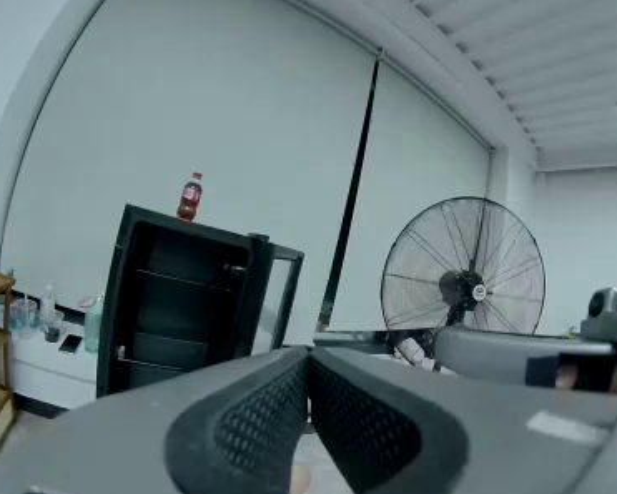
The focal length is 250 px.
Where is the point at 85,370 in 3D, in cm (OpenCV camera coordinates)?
(-82.8, 48.5, 71.1)

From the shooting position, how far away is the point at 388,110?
1628 millimetres

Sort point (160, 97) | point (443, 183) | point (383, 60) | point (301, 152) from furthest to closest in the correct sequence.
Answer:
point (443, 183), point (383, 60), point (301, 152), point (160, 97)

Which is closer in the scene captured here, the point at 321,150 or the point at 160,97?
the point at 160,97

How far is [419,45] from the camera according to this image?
1491 mm

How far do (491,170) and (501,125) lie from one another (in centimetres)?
50.9

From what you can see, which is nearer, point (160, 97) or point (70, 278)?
point (70, 278)

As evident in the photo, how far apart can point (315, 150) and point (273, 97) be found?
0.38 meters

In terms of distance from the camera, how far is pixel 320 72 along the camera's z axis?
1.35m

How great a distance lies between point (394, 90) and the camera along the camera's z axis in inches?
65.31

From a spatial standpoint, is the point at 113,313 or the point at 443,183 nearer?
the point at 113,313

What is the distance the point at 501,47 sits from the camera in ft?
4.70

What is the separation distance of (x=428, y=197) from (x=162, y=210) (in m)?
1.83

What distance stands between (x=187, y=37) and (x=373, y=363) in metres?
1.59

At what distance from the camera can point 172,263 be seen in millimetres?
690

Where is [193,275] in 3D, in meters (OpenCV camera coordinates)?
(-0.347, 0.090, 0.720)

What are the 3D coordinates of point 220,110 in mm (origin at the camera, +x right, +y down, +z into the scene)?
(-442, -681, 1106)

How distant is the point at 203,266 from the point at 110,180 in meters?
0.69

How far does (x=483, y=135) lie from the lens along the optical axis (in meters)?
2.27

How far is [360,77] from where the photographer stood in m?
1.49

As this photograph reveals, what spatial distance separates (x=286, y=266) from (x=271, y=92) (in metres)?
0.97

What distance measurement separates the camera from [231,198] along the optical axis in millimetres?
1178

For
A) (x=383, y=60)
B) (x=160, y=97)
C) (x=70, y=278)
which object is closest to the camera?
(x=70, y=278)
